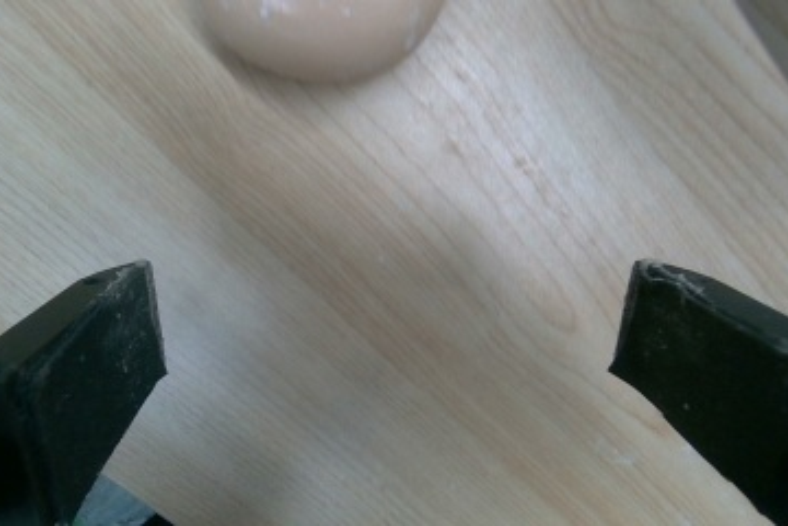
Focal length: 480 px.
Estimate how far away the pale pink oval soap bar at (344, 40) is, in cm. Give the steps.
True size ≈ 4.8 cm
Opposite edges: (219, 40), (419, 40)
Apparent size = 419 - 219 = 200 px
Depth = focal length · true size / apparent size = 480 · 4.8 / 200 = 11.5 cm
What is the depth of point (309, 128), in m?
0.12
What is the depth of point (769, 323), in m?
0.07
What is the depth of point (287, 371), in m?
0.13
